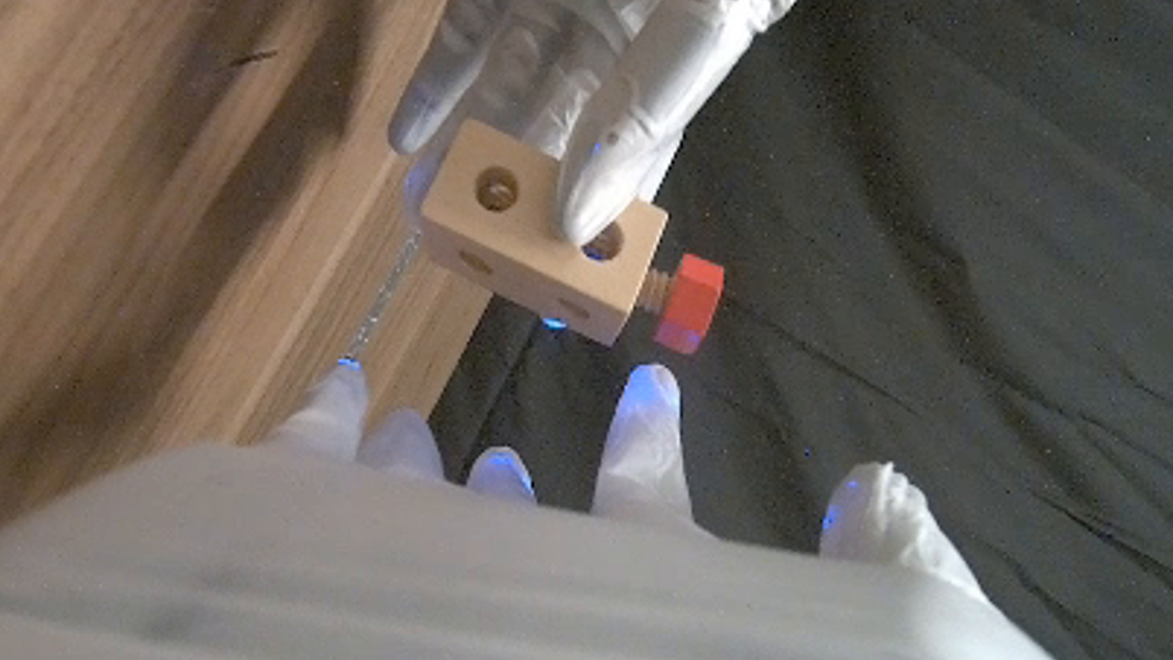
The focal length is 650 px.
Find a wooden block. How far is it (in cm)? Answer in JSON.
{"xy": [491, 238], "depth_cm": 17.5}
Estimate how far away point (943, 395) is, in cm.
70.2
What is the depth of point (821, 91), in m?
0.751
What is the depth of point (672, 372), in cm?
68.1
